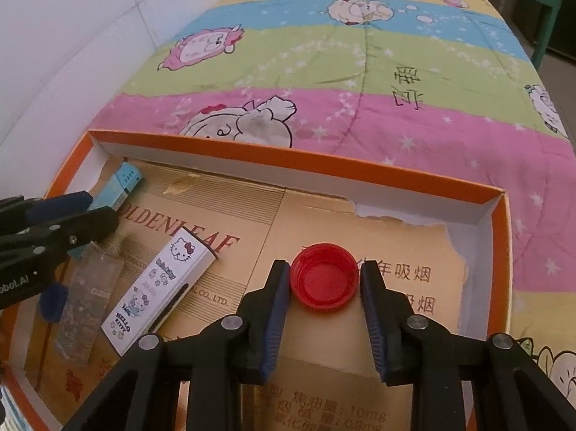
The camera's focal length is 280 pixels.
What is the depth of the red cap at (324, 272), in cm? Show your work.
Real size ≈ 3.0 cm
Edge pixels: (324, 243), (324, 312)
Size in the image = 312 - 243 = 69 px
Distance = focal length · real size / size in the image = 280 · 3.0 / 69 = 12.2 cm
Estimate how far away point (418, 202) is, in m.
0.134
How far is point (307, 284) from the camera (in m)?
0.121
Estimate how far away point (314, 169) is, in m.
0.141
